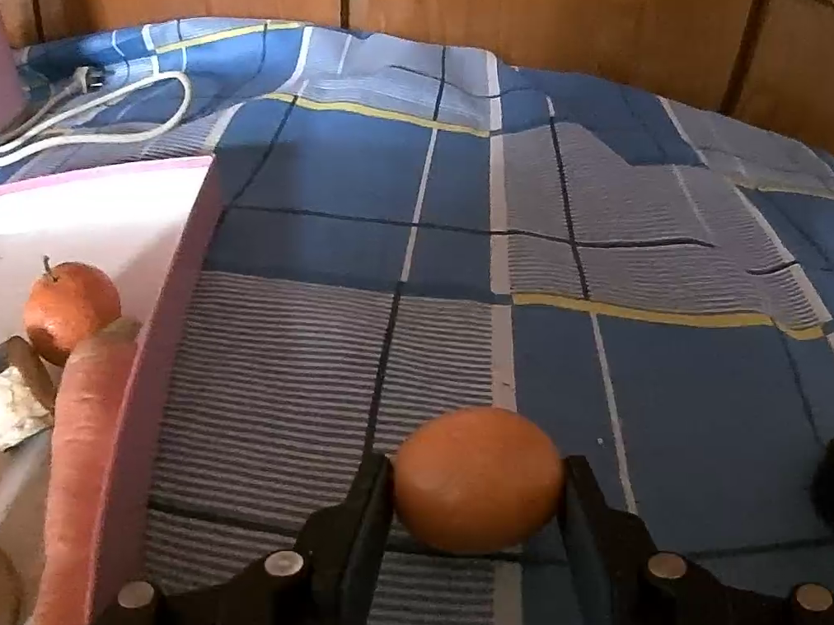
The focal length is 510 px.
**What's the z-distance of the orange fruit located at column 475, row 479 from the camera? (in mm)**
about 101 millimetres

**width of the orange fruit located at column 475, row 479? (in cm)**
about 3.8 centimetres

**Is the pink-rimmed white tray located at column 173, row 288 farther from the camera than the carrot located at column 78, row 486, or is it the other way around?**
the pink-rimmed white tray

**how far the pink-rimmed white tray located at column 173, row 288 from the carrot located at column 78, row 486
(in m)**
about 0.078 metres

